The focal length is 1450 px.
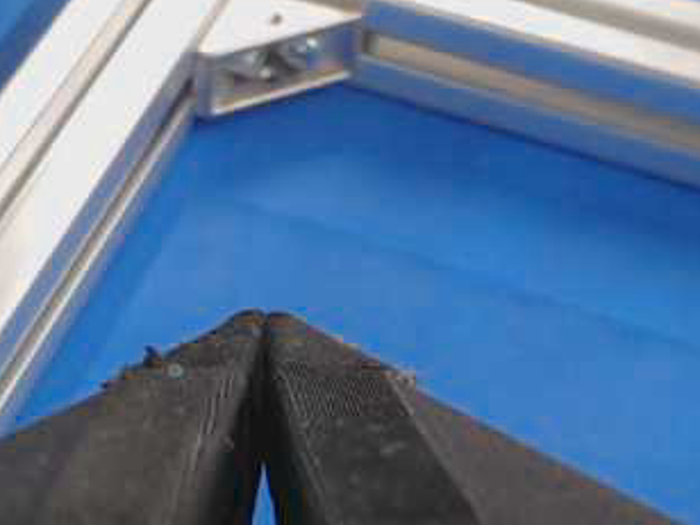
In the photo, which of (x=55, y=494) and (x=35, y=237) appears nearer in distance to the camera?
(x=55, y=494)

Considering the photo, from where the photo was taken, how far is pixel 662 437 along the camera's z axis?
0.957ft

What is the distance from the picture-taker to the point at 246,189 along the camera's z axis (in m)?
0.33

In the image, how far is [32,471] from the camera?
89 millimetres

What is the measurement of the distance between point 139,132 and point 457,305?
0.252 ft

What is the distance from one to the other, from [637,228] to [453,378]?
6.4 cm

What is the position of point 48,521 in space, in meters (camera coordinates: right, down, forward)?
(-0.017, 0.015, 0.080)

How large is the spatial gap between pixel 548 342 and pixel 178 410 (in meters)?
0.20

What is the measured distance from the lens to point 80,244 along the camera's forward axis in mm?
290

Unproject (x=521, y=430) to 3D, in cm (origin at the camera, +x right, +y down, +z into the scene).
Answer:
(3.4, 3.3, 28.9)

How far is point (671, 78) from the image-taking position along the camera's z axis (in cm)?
32.1

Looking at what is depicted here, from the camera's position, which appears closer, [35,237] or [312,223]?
[35,237]

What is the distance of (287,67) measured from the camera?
1.124 ft

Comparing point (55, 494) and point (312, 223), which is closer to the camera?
point (55, 494)

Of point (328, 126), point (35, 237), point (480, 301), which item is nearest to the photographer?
point (35, 237)

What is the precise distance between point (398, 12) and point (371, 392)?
232 millimetres

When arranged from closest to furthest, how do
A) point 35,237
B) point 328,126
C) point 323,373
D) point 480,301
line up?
point 323,373 → point 35,237 → point 480,301 → point 328,126

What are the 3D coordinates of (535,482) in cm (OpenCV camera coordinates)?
(1.1, 1.3, 8.9)

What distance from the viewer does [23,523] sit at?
79 mm

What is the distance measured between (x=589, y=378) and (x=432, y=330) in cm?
3.3

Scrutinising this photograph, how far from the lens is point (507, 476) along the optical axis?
9.0 cm

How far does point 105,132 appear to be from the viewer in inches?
11.74

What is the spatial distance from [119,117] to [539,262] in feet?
0.32
